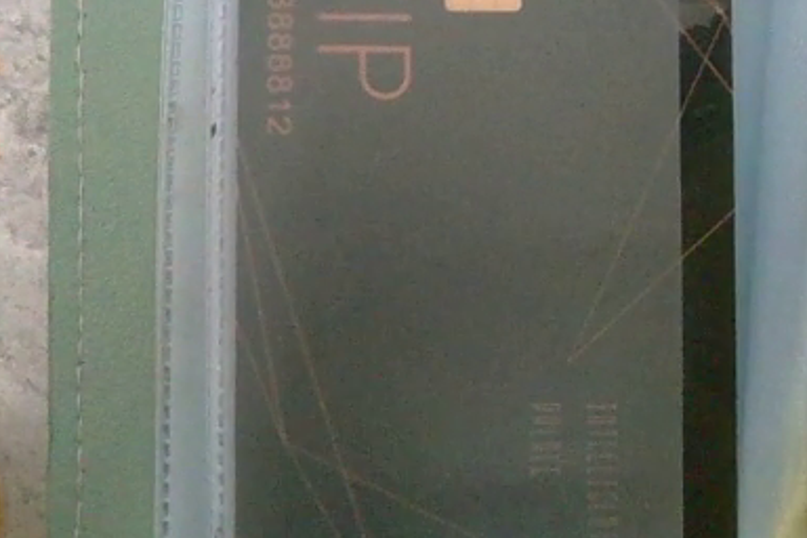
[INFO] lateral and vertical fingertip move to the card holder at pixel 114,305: Left by 3.5 centimetres and up by 1.5 centimetres.
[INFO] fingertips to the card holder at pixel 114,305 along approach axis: 1.3 centimetres.
